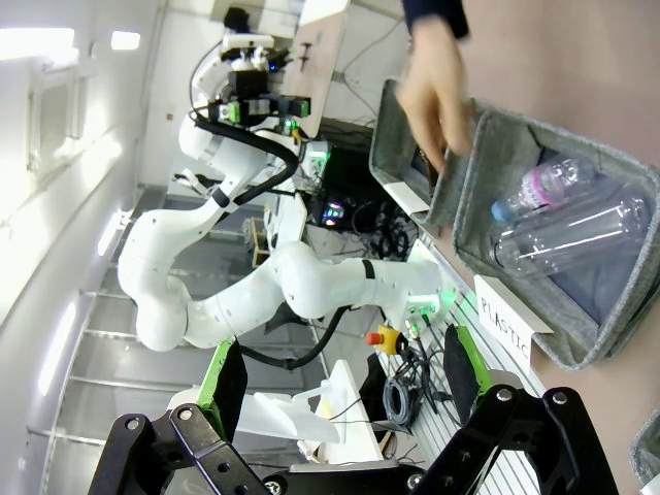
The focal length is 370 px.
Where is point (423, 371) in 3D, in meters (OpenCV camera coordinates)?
(0.235, 0.296, 0.906)

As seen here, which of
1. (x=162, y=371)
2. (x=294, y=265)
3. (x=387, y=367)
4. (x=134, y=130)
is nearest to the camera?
(x=294, y=265)

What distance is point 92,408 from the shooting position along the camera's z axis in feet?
8.285

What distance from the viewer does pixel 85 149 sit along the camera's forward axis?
9.831ft

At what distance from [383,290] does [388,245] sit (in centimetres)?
193.1

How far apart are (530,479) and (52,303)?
137.02 inches

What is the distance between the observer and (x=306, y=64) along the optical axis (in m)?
2.001

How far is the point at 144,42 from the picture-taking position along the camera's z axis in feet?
13.008

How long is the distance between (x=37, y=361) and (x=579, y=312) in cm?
338.3

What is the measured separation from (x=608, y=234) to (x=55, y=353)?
3575 millimetres

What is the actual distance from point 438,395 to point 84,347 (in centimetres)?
330.5

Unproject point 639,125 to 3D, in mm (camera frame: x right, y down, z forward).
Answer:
(364, -153, 315)

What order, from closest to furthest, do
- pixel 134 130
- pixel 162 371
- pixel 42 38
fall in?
pixel 42 38
pixel 162 371
pixel 134 130

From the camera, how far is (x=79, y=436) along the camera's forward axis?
2287 millimetres

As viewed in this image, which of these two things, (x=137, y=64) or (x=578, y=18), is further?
(x=137, y=64)

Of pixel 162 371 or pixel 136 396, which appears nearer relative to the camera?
pixel 136 396

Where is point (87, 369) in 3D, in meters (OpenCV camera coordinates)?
(-2.174, 1.022, 2.762)

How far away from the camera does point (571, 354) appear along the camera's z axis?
350 millimetres

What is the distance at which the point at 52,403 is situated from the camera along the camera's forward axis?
7.649 ft

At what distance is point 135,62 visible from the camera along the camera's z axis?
12.662 feet

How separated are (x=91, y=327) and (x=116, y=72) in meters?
2.763

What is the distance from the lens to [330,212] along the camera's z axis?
8.009 feet

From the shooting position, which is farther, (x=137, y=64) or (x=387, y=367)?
(x=137, y=64)
